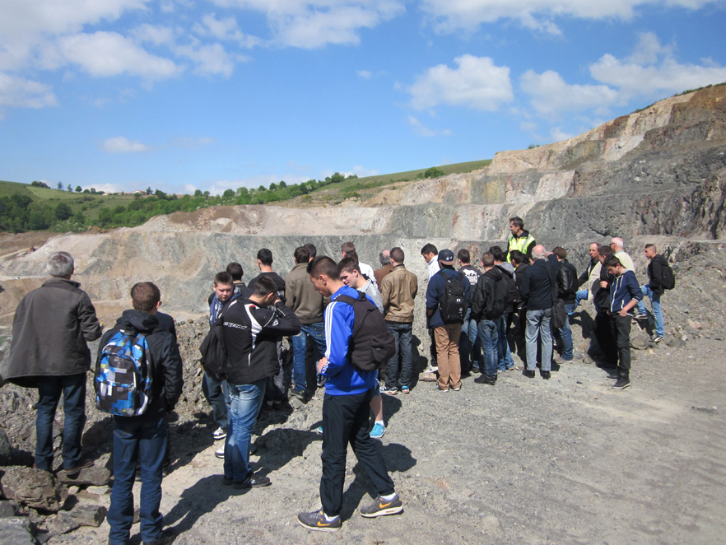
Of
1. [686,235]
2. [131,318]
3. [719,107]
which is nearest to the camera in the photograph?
[131,318]

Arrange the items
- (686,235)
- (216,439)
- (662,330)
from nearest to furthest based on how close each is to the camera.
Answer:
(216,439)
(662,330)
(686,235)

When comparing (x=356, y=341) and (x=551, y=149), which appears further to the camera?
(x=551, y=149)

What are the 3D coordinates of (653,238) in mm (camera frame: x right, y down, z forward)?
(11664, -1372, 18302)

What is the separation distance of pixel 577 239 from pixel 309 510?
21849 mm

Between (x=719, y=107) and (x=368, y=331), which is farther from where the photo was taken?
(x=719, y=107)

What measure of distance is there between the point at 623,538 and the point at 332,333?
2670mm

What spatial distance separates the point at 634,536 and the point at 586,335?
5726 mm

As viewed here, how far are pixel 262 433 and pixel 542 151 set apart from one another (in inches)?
1532

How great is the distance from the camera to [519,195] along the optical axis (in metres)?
33.2

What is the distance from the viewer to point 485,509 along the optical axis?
3790 millimetres

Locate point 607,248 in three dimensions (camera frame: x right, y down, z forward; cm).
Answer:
(456, -45, 847)

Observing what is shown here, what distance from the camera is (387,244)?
3097cm

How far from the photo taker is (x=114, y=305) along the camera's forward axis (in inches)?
1163

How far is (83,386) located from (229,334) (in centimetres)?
176

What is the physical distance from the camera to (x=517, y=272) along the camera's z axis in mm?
7355

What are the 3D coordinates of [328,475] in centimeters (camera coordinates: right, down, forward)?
(-26, 155, 349)

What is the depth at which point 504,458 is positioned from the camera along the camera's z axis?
4.66 m

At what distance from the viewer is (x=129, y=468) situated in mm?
3433

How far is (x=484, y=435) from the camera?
521cm

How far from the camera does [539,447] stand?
490cm

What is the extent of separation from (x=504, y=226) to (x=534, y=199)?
5.17 meters

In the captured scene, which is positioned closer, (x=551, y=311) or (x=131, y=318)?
(x=131, y=318)
